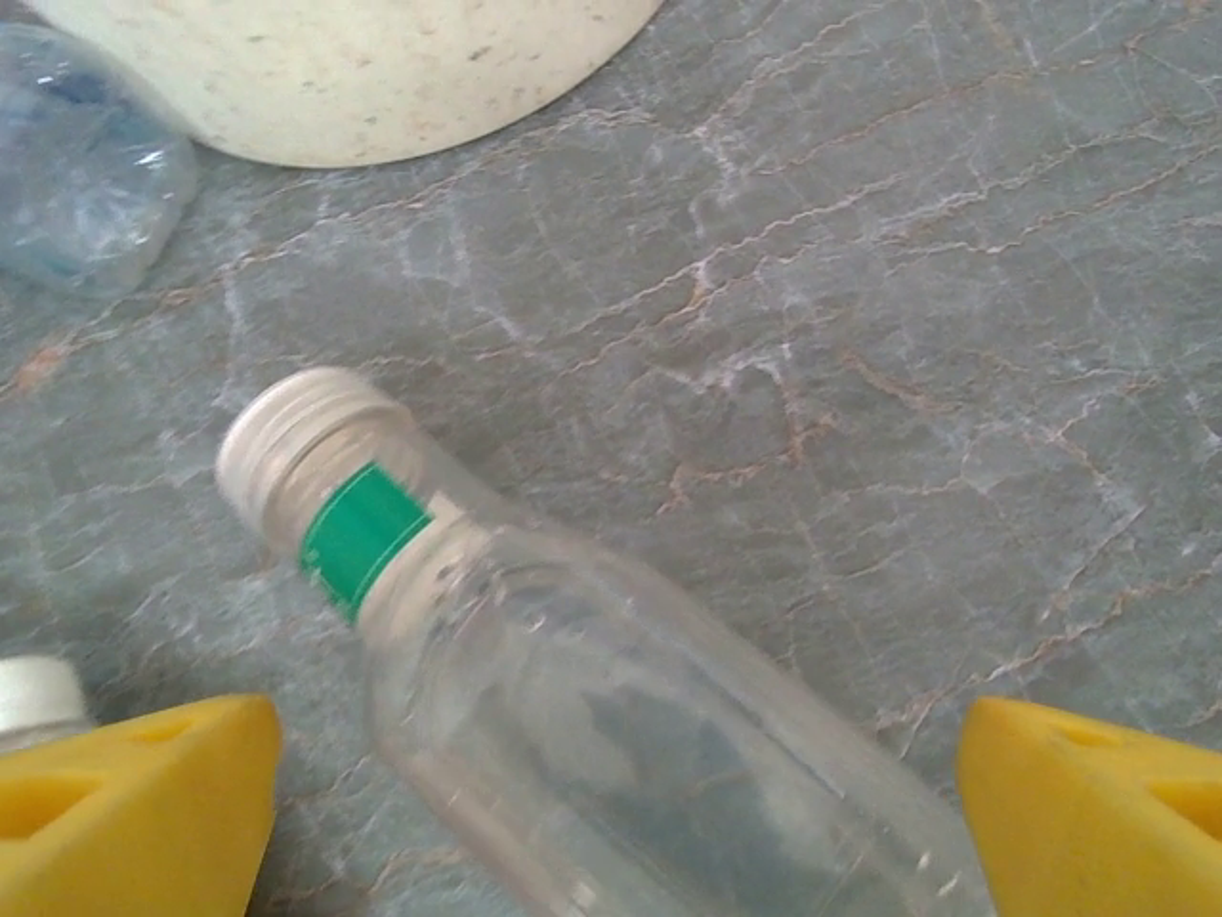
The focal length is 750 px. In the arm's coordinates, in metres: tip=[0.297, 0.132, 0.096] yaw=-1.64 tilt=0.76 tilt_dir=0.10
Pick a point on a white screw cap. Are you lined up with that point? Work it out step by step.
White screw cap: pixel (41, 686)
Going straight down, the gripper lands at: (674, 711)
Gap right in the picture ≈ -0.132 m
Gap up in the picture ≈ 0.005 m
Picture right, in the arm's axes = (cos(yaw), sin(yaw)) = (cos(-1.64), sin(-1.64)) = (-0.069, -0.998)
Picture up, in the arm's axes = (-sin(yaw), cos(yaw)) = (0.998, -0.069)
Move = gap right × picture right + gap up × picture up = -0.132 × (-0.069, -0.998) + 0.005 × (0.998, -0.069) = (0.014, 0.131) m
New position = tip + move = (0.297, 0.132) + (0.014, 0.131) = (0.311, 0.263) m
Distance to move = √(0.014² + 0.131²) = 0.132 m
Lined up (within 0.02 m)? 0.132 ≥ 0.02, so no
